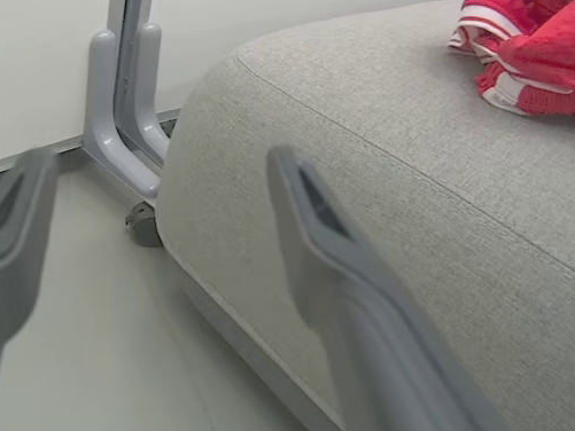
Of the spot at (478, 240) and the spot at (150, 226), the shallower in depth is the spot at (478, 240).
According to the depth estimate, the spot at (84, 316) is 63.8 centimeters from the camera.
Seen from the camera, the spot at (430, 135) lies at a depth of 42.4 centimeters.
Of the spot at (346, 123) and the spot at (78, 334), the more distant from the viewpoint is the spot at (78, 334).
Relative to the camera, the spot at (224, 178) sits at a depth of 49.8 centimeters.
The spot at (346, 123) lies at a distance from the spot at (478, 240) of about 12.4 centimeters.
